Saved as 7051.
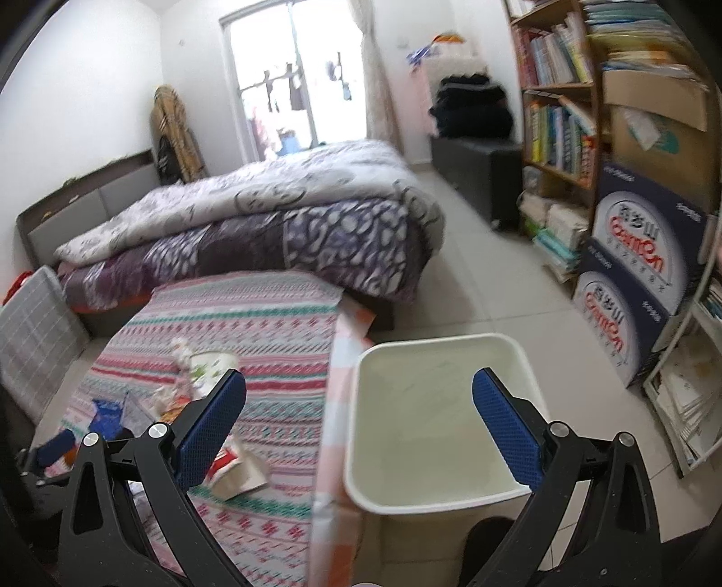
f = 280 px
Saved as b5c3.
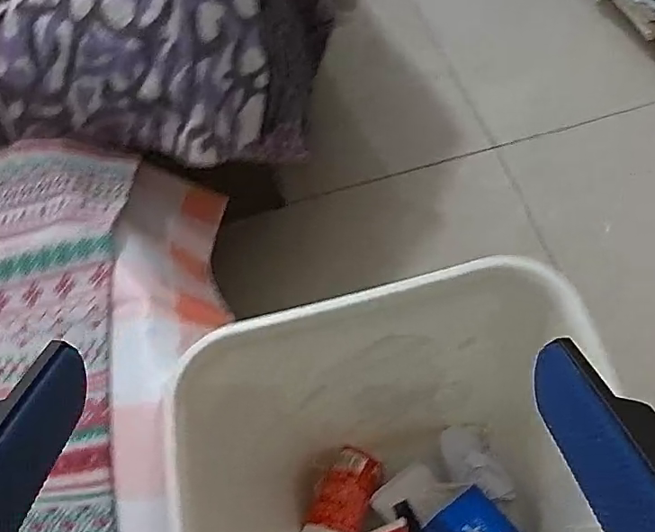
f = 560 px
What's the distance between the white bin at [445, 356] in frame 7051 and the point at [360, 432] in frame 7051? Approx. 0.160 m.
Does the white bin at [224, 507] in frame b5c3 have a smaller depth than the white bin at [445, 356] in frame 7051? Yes.
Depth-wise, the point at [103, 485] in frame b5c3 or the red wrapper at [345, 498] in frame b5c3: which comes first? The point at [103, 485] in frame b5c3.
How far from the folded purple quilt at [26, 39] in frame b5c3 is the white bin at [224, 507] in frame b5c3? Approx. 0.432 m.
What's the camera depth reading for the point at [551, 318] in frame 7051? Approx. 0.687 m.
